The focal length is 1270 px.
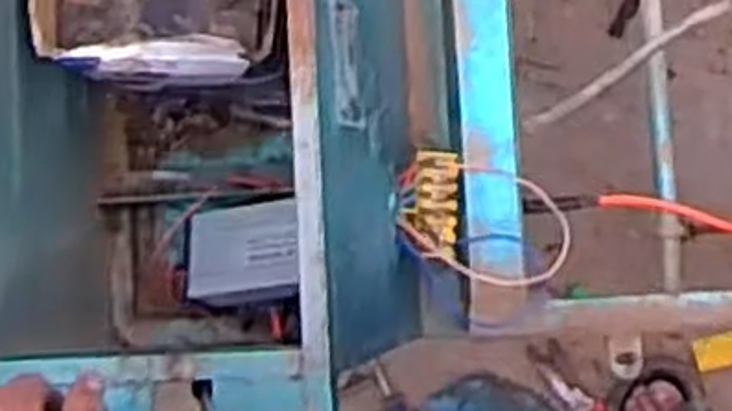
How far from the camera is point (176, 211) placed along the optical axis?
1260mm

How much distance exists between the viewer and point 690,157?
143.0 centimetres

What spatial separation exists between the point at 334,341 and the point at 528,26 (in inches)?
26.87

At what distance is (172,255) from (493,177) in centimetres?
33.0

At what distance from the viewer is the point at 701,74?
1.418 meters

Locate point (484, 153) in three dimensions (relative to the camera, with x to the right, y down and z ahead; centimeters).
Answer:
(10.7, -4.7, 115.3)

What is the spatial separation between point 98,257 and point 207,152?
145 millimetres

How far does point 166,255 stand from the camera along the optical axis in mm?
1283

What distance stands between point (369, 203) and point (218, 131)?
11.38 inches

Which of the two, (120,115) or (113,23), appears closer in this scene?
(113,23)

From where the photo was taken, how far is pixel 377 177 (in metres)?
1.100

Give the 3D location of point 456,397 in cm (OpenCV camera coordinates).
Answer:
(10.7, 22.4, 150.1)

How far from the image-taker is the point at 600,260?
4.935ft

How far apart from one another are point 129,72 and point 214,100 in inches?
7.24

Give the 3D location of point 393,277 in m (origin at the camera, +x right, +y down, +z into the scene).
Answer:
(0.025, 0.063, 1.135)

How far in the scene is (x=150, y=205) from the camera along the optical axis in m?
1.278

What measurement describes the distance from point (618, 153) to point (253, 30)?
1.813 ft

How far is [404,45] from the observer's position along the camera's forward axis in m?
1.248

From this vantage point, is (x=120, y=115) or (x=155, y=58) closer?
(x=155, y=58)

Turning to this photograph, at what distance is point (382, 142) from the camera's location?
1.116 metres
